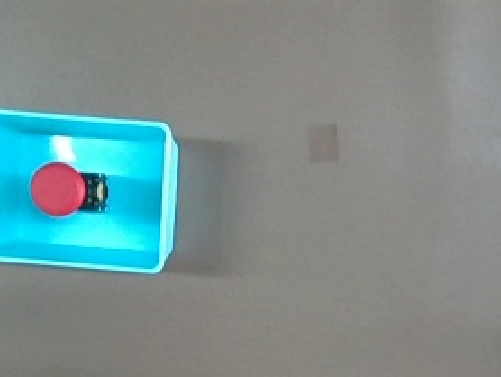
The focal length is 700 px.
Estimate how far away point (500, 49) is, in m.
0.558
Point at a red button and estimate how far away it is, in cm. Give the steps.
Location: (56, 184)
Edges: (31, 189), (85, 189)
Size in the image = 85 − 31 = 54 px
True size ≈ 3.9 cm
Depth = focal length × true size / size in the image = 700 × 3.9 / 54 = 50.6 cm
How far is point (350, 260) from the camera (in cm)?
58.2
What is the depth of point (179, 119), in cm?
56.7
